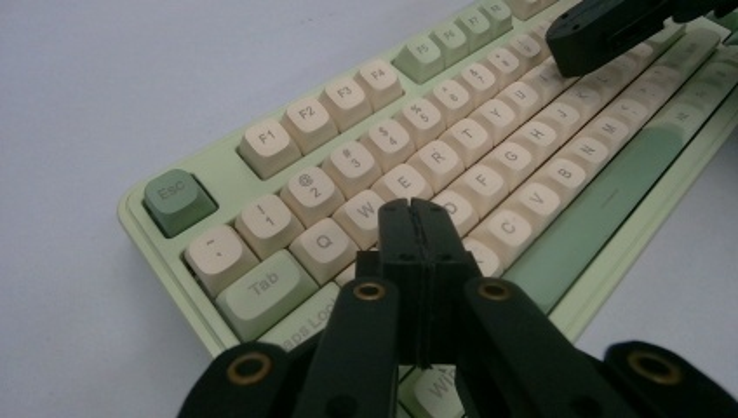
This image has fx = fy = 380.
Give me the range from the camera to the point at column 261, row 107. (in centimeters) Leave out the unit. 20.4
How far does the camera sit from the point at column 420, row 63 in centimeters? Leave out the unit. 17.1
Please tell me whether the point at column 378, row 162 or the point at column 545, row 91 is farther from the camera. point at column 545, row 91
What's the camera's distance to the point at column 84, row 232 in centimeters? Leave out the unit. 15.8
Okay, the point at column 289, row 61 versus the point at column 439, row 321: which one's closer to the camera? point at column 439, row 321
